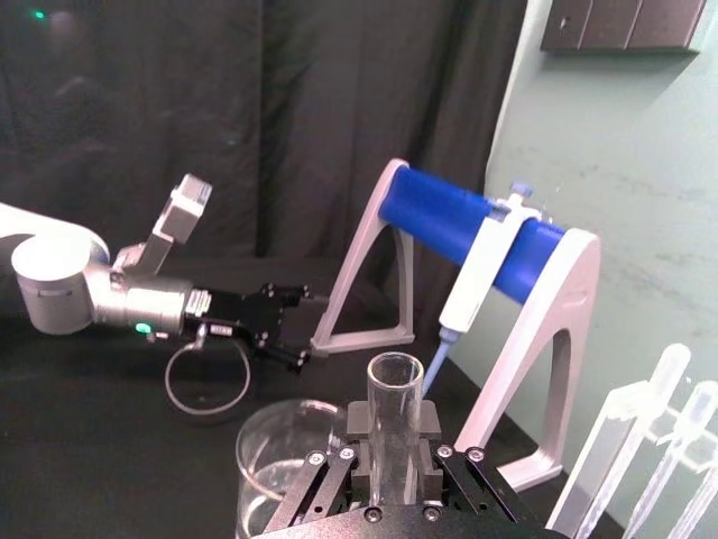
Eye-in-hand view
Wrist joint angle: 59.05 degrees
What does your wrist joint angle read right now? 59.05 degrees
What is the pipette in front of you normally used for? Measuring and transferring small liquid volumes
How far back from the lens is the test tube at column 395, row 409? Looks like 13.0 centimeters.
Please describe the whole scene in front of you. This looks like a lab-style setup on a black surface, with a dark curtain behind it and a pale wall to the right. My gripper is holding a clear glass tube near a beaker, and a rack with more tubes stands at the right. Another robot arm reaches in from the left toward a stand with a blue bar.
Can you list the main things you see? I see a robot arm, a blue and pale stand with a pipette, a glass beaker, several clear tubes, a black curtain and a pale wall.
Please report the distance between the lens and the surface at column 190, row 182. Around 36.7 centimeters.
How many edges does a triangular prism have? A triangular prism has nine edges.
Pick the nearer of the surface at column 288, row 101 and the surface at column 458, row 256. The surface at column 458, row 256 is in front.
